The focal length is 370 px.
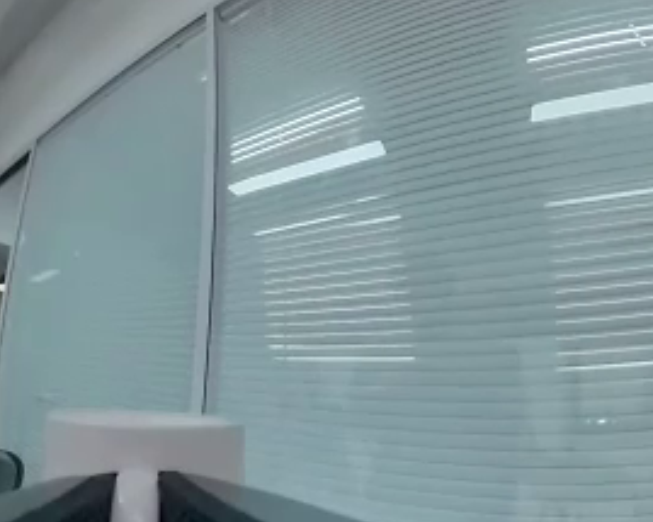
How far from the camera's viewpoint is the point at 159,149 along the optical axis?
3.381 feet

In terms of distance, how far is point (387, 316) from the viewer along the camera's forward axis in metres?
0.673

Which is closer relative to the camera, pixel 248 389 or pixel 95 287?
pixel 248 389

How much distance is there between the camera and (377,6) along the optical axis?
2.851ft

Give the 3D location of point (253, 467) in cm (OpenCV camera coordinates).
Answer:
(-11.4, 40.0, 65.2)

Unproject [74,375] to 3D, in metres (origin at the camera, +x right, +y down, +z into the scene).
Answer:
(-0.761, 0.362, 0.918)

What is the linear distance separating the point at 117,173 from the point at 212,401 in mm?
853

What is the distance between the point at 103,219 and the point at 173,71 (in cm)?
56.4

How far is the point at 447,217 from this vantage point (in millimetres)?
687

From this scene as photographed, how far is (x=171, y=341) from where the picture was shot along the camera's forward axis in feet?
2.678

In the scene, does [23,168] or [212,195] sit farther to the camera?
[23,168]

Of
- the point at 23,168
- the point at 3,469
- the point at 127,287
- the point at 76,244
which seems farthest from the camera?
the point at 23,168

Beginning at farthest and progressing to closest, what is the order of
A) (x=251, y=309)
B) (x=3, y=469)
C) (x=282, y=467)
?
(x=251, y=309) > (x=282, y=467) > (x=3, y=469)

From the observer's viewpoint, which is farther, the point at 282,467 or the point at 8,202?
the point at 8,202

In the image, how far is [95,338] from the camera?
0.921 meters

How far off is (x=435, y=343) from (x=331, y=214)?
12.07 inches

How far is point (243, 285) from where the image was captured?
78.8 centimetres

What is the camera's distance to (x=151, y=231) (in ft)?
3.108

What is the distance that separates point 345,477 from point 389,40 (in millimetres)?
884

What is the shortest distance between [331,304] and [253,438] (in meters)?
0.299

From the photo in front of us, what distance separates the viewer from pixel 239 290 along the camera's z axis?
0.787 m

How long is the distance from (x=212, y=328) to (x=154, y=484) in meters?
0.718

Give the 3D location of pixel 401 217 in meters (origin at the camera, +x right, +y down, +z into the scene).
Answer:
(0.136, -0.078, 0.716)
